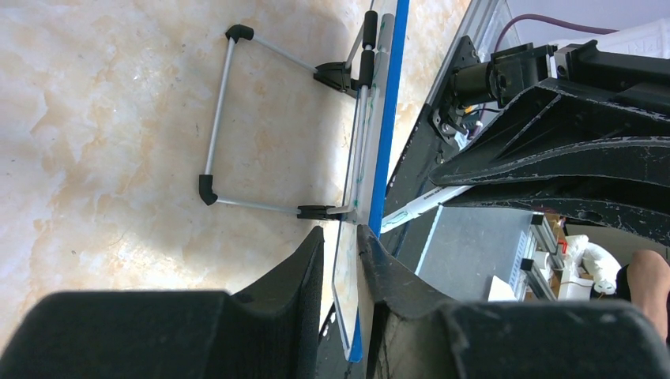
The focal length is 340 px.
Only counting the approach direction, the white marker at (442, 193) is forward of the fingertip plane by 4.5cm.
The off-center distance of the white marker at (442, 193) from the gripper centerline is 5.9cm right.
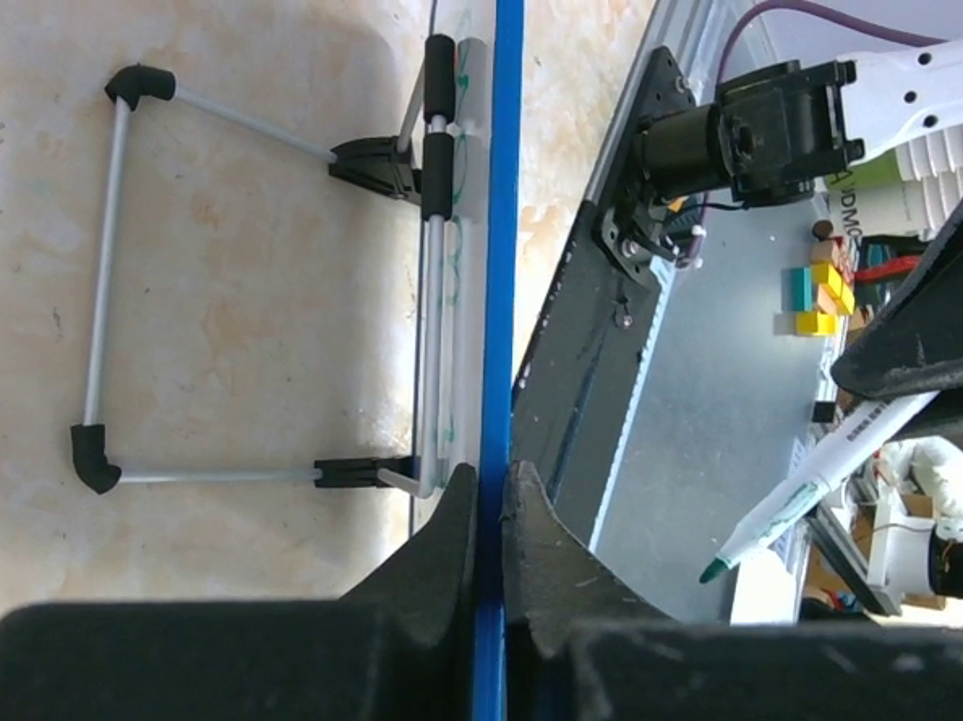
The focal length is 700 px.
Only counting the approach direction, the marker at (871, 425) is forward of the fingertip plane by 1.4cm.
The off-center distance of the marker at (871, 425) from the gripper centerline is 8.5cm right.
